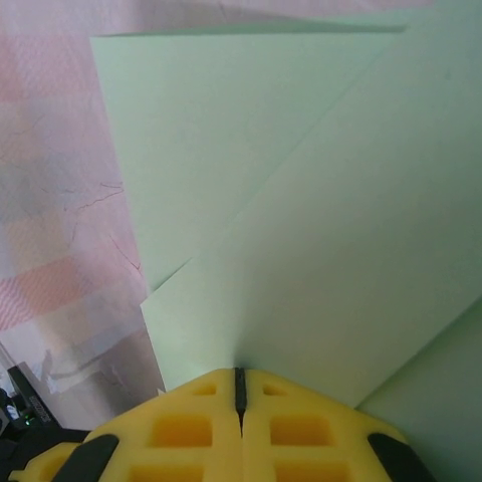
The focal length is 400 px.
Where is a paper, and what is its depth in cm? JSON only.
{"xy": [420, 190], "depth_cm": 4.8}
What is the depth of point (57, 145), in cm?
13.2
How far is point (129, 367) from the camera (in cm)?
15.7
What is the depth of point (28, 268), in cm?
22.9
